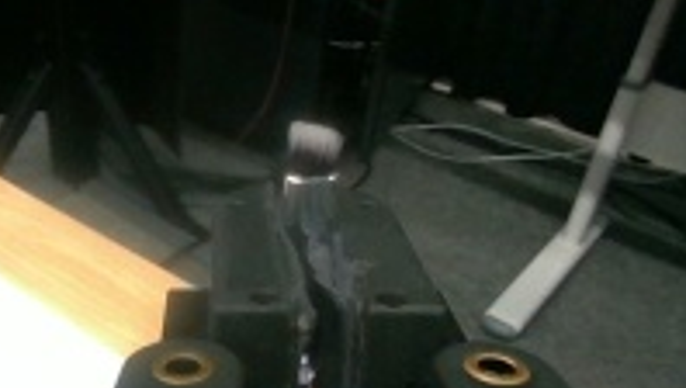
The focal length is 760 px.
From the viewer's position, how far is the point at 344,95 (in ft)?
5.868

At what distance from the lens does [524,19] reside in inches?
81.19

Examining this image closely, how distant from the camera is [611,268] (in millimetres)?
1667

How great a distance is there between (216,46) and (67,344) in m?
1.212

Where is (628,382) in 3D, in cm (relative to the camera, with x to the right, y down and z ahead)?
(48.5, 32.8, 138.7)

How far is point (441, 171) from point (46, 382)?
1562 millimetres

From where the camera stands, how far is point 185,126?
5.441 feet

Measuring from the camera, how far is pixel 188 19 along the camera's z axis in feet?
5.022

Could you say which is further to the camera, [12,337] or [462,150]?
[462,150]

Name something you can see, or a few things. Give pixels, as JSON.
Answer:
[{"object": "brush", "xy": [310, 185]}]

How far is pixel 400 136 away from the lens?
6.663ft

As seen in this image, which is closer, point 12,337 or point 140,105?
point 12,337

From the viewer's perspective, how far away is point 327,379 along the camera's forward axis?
8.4cm

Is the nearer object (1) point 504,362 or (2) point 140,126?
(1) point 504,362

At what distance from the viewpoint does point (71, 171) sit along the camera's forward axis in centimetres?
162.4

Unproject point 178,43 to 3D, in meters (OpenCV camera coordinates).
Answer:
(-0.321, -0.293, 1.440)

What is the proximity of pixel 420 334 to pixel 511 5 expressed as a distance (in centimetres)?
208.9

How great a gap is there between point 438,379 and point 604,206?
1896 millimetres
